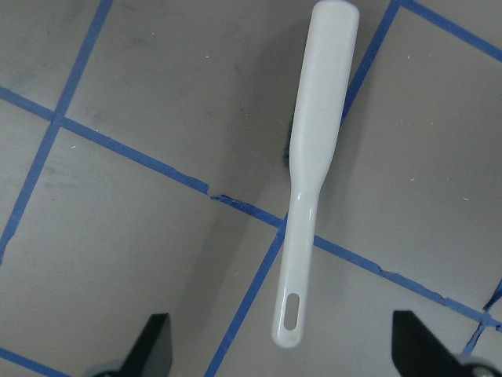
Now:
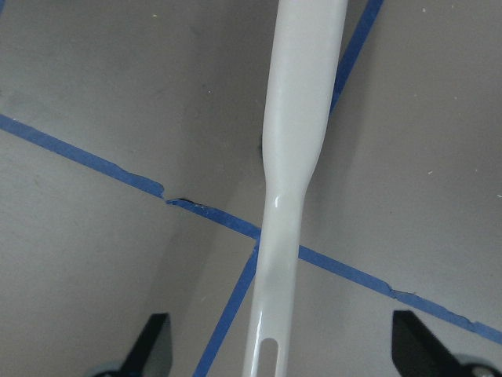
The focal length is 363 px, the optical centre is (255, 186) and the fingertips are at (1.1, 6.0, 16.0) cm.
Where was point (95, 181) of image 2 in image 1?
[156, 181]
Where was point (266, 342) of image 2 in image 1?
[291, 296]
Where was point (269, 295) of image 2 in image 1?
[293, 264]
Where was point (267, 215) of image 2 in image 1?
[291, 208]
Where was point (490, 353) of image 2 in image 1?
[458, 323]
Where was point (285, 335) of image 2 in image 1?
[304, 293]
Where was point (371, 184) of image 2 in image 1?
[367, 187]
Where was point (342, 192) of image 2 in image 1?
[345, 192]
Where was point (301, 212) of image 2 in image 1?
[316, 206]
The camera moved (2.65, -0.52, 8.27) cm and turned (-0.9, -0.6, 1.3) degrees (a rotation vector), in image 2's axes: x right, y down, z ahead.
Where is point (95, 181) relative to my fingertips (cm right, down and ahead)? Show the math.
In image 1: (156, 181)
Lens distortion: small
With the camera's turn undone = (156, 181) rotated by (0.9, 0.6, -1.3) degrees = (160, 178)
Shift in x = 160 − 95 = 65 px
Pixels from centre = 160 − 255 = -95 px
Depth = (focal length × move right − pixels from centre × move ahead) ÷ shift = (363 × 2.65 − (-95) × 8.27) ÷ 65 = (961.95 − (-785.65)) ÷ 65 = 1747.6 ÷ 65 = 26.9 cm
Right of the camera = (x − centre x) × depth ÷ focal length = (95 − 255) × 26.9 ÷ 363 = -11.9 cm
Down from the camera = (y − centre y) × depth ÷ focal length = (181 − 186) × 26.9 ÷ 363 = -0.4 cm
Offset = (right, down, depth) − fingertips = (-11.9, -0.4, 26.9) − (1.1, 6.0, 16.0) = (-13.0, -6.4, 10.9) cm
Between the fingers? no
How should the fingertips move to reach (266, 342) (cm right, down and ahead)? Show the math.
In image 1: (291, 296)
Lens distortion: small
With the camera's turn undone = (291, 296) rotated by (0.9, 0.6, -1.3) degrees = (297, 289)
Shift in y = 289 − 342 = -53 px
Pixels from centre = 289 − 186 = 103 px
Depth = (focal length × move down − pixels from centre × move ahead) ÷ shift = (363 × (-0.52) − 103 × 8.27) ÷ (-53) = (-188.76 − 851.81) ÷ (-53) = -1040.57 ÷ (-53) = 19.6 cm
Right of the camera = (x − centre x) × depth ÷ focal length = (266 − 255) × 19.6 ÷ 363 = 0.6 cm
Down from the camera = (y − centre y) × depth ÷ focal length = (342 − 186) × 19.6 ÷ 363 = 8.4 cm
Offset = (right, down, depth) − fingertips = (0.6, 8.4, 19.6) − (1.1, 6.0, 16.0) = (-0.5, 2.4, 3.6) cm
Between the fingers? no
